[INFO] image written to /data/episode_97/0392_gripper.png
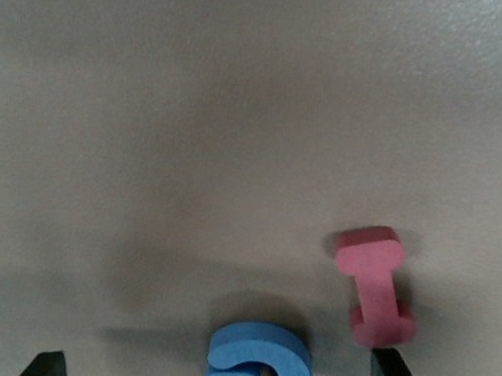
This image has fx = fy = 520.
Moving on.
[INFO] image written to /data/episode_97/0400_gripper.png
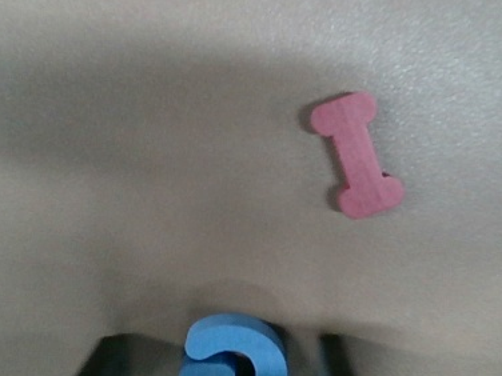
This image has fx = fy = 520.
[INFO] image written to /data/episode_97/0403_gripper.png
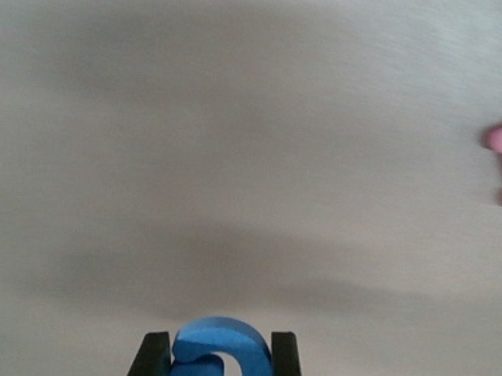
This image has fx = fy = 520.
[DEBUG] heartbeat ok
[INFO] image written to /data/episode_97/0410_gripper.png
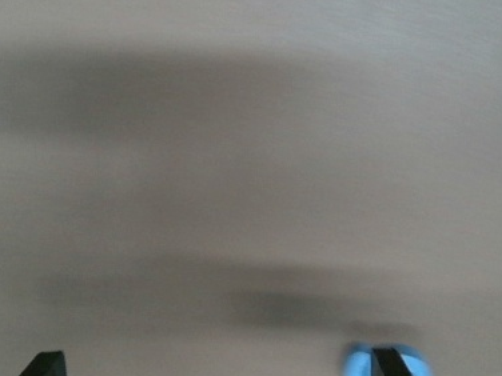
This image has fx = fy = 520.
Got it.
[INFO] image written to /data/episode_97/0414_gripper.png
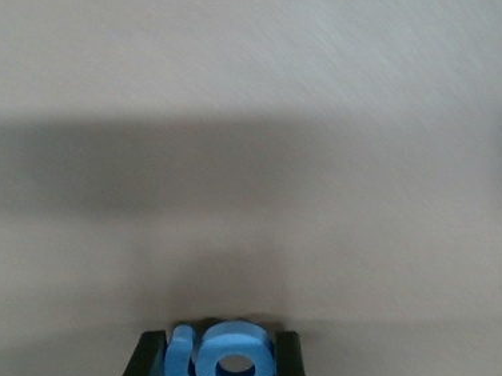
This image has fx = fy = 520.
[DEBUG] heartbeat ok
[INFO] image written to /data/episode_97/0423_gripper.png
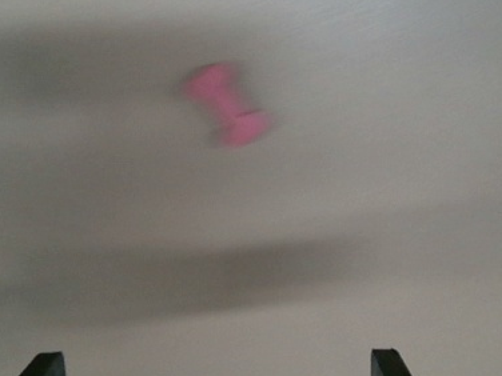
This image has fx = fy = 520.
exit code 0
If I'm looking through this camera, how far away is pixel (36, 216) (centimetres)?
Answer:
21.2 cm.
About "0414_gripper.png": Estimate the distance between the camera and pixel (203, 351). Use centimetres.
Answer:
14.8 cm.
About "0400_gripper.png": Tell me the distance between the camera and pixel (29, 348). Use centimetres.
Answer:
15.3 cm.
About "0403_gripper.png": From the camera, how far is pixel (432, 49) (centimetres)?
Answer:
16.9 cm.
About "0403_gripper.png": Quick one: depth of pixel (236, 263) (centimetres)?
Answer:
19.7 cm.
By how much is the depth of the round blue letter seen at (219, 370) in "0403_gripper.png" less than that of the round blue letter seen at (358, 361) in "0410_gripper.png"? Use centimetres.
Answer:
6.7 cm.
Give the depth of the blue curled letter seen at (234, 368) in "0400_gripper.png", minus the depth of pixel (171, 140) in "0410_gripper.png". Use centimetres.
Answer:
-4.5 cm.
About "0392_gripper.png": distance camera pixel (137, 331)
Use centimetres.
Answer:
15.5 cm.
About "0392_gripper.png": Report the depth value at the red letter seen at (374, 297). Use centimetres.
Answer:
13.5 cm.
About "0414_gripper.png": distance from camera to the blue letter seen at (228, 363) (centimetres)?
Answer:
15.8 cm.
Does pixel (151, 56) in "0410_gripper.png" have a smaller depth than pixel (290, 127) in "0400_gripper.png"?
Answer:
Nope.
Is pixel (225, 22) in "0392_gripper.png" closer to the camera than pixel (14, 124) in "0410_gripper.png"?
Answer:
Yep.
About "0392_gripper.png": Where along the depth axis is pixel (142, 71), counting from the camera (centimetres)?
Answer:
12.4 cm.
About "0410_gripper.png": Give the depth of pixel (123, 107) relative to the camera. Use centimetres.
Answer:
19.0 cm.
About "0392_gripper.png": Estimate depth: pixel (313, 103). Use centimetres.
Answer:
12.3 cm.
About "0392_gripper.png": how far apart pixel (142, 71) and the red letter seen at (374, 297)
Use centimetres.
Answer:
8.2 cm.
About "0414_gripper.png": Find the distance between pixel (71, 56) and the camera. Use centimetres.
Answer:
14.4 cm.
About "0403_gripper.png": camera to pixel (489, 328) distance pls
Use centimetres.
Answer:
19.6 cm.
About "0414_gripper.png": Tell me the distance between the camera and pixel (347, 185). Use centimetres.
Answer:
15.1 cm.
